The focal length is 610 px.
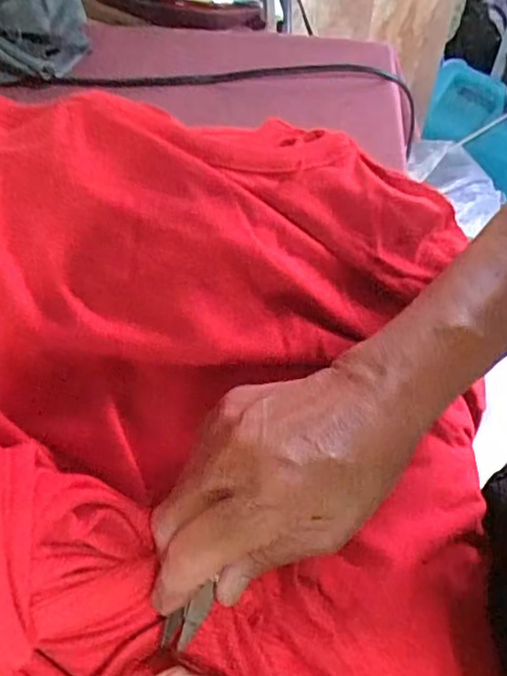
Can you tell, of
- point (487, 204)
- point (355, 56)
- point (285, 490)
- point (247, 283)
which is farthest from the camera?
point (487, 204)

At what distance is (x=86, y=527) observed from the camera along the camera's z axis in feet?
0.865

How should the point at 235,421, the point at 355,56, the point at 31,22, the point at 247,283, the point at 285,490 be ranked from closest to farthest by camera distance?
the point at 285,490, the point at 235,421, the point at 247,283, the point at 31,22, the point at 355,56

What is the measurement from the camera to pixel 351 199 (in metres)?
0.332

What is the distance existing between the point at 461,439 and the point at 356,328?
0.100 metres

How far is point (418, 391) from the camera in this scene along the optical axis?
27.6 centimetres

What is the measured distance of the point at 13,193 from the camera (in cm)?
27.5

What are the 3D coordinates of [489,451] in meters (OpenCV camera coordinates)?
(0.215, 0.104, 0.559)

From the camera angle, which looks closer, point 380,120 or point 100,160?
point 100,160

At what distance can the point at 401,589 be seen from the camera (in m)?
0.302

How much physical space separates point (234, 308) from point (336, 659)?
0.169 metres

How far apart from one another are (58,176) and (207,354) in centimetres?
10.6

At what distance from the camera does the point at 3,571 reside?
8.54 inches

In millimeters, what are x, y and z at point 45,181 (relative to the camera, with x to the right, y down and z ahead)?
(-93, -70, 279)

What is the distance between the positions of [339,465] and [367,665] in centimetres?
9.8

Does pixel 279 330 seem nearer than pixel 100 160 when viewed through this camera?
No

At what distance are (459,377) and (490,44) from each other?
1.541m

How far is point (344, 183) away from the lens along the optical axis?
1.080 feet

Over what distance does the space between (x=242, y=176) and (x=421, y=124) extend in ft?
3.427

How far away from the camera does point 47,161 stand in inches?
11.08

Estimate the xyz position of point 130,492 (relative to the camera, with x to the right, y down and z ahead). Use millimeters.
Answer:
(-60, 75, 295)

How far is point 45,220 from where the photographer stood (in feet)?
0.904
